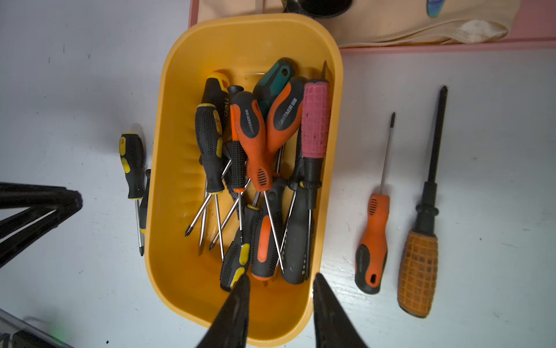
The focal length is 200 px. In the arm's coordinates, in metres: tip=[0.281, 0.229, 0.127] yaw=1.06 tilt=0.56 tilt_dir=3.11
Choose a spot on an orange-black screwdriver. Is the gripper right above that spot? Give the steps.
Orange-black screwdriver: pixel (373, 240)
Where the gripper would land: (305, 235)
Gap right in the image ≈ 0.059 m
Gap up in the image ≈ -0.003 m
Image right, in the arm's axes = (cos(yaw), sin(yaw)) = (cos(1.06), sin(1.06)) = (0.489, 0.872)
Image up, in the arm's axes = (-sin(yaw), cos(yaw)) = (-0.872, 0.489)
Move = gap right * image right + gap up * image up = 0.059 * (0.489, 0.872) + (-0.003) * (-0.872, 0.489) = (0.031, 0.050) m
Target = tip + move = (0.281, 0.229) + (0.031, 0.050) = (0.312, 0.279) m
Length of the move = sqrt(0.031^2 + 0.050^2) = 0.059 m
Lined up (within 0.02 m)? 0.059 >= 0.02, so no
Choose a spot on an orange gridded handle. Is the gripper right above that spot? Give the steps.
Orange gridded handle: pixel (418, 270)
Where the gripper would land: (305, 235)
Gap right in the image ≈ 0.093 m
Gap up in the image ≈ -0.022 m
Image right, in the arm's axes = (cos(yaw), sin(yaw)) = (cos(1.06), sin(1.06)) = (0.489, 0.872)
Image up, in the arm's axes = (-sin(yaw), cos(yaw)) = (-0.872, 0.489)
Move = gap right * image right + gap up * image up = 0.093 * (0.489, 0.872) + (-0.022) * (-0.872, 0.489) = (0.065, 0.070) m
Target = tip + move = (0.281, 0.229) + (0.065, 0.070) = (0.346, 0.299) m
Length of the move = sqrt(0.065^2 + 0.070^2) = 0.096 m
Lined up (within 0.02 m)? 0.096 >= 0.02, so no
